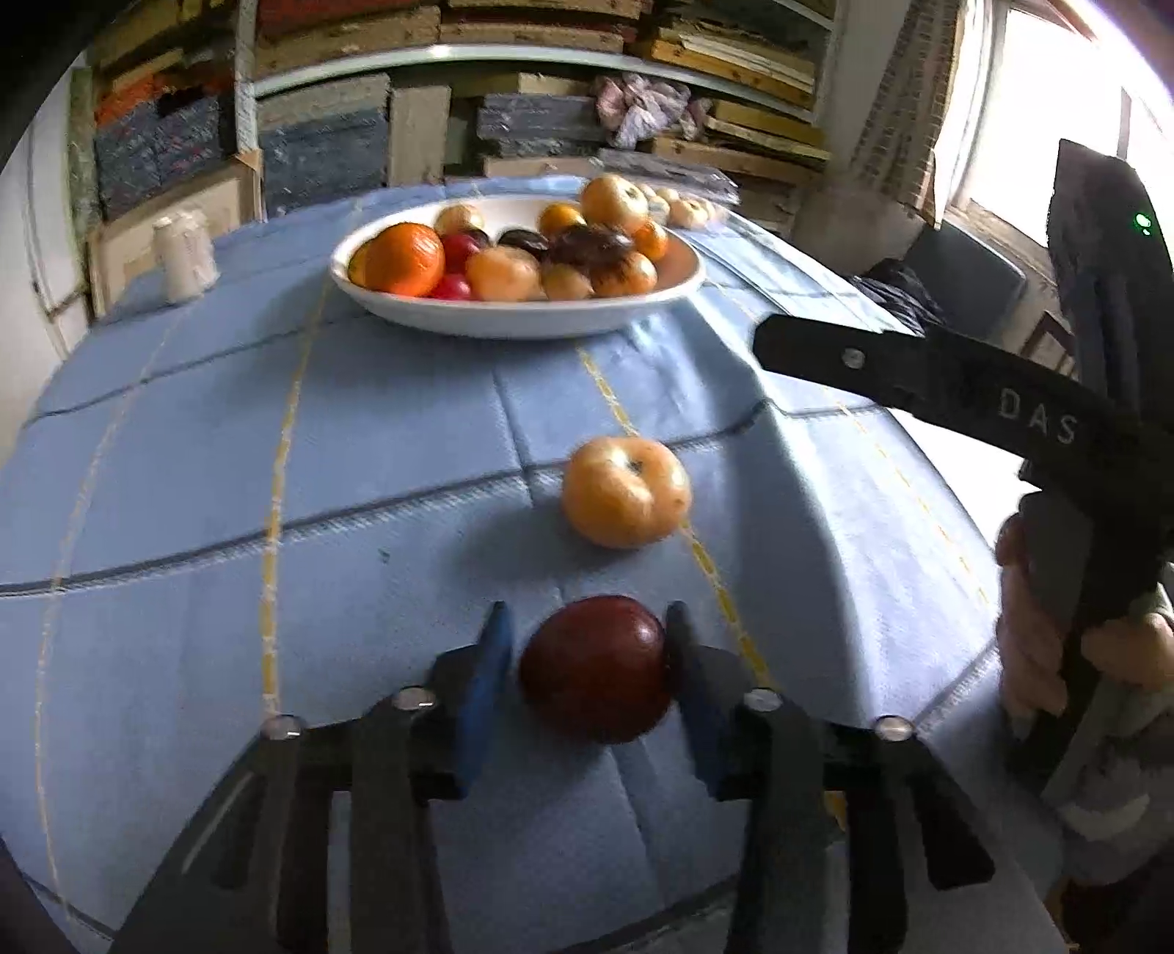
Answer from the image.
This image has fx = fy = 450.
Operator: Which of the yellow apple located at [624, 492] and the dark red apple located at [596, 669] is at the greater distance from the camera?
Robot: yellow apple
